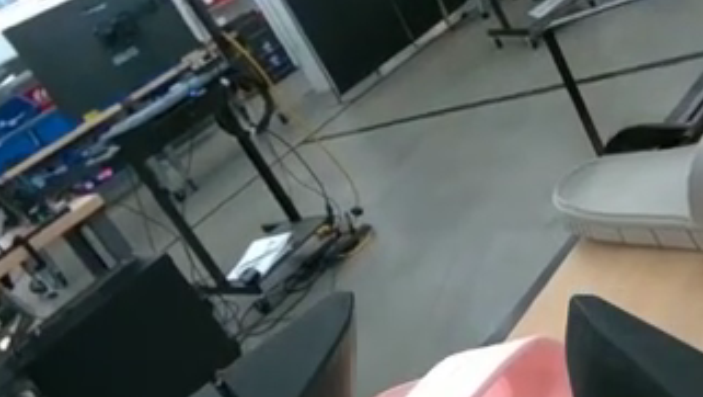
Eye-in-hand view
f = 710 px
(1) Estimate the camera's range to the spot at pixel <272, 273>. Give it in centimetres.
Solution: 317.2 centimetres
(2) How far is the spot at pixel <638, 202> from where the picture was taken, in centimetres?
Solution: 45.3 centimetres
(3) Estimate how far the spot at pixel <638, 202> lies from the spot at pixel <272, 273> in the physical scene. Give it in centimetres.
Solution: 279.0 centimetres
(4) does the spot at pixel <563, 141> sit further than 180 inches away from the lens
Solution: No
